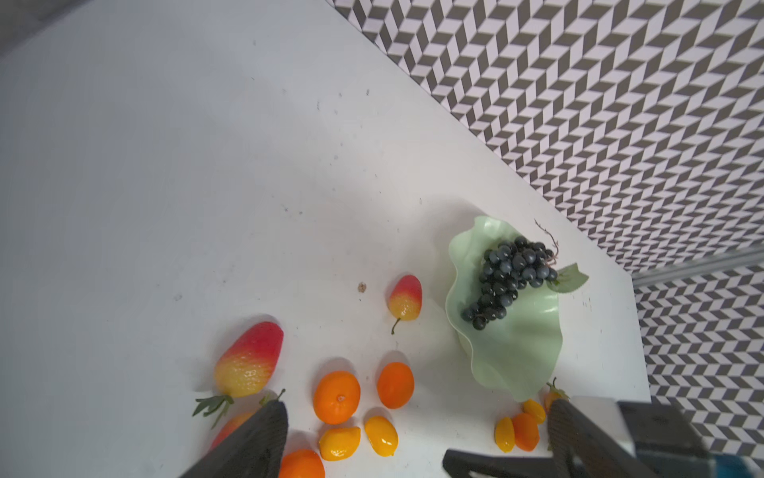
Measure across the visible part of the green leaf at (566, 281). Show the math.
True size ≈ 4.3 cm
Endpoints: (556, 291), (578, 270)
Size in the image = √((578 - 556)² + (291 - 270)²) = 30 px
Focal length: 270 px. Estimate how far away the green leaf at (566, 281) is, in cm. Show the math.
Depth = focal length × true size / size in the image = 270 × 4.3 / 30 = 38.7 cm
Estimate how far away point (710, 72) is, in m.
0.390
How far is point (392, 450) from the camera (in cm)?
26.6
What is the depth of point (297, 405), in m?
0.249
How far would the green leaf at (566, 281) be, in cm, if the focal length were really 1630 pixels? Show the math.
Depth = focal length × true size / size in the image = 1630 × 4.3 / 30 = 233.6 cm
